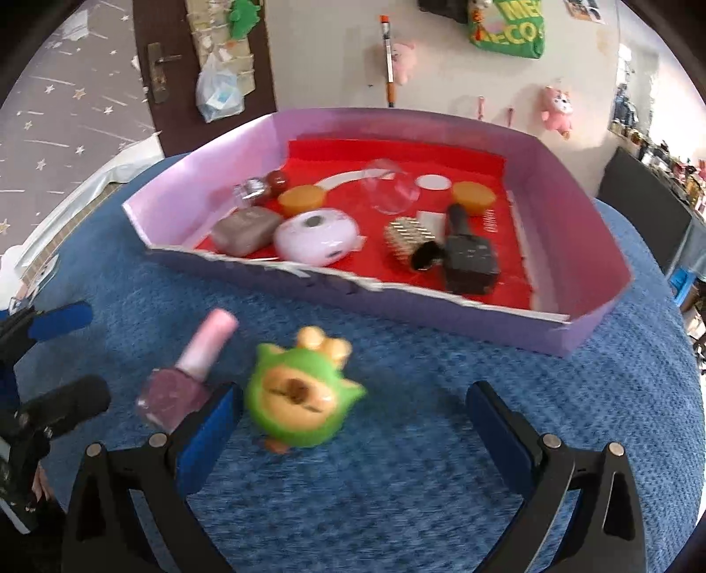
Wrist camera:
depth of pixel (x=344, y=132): 26.3 cm
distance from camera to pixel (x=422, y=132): 24.0 cm
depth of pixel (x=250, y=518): 8.5 cm
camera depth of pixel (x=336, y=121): 25.6 cm
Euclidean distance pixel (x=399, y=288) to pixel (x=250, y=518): 12.1 cm
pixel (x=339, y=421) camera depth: 10.0 cm
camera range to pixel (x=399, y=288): 11.0 cm
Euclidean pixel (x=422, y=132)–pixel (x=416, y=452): 28.7 cm
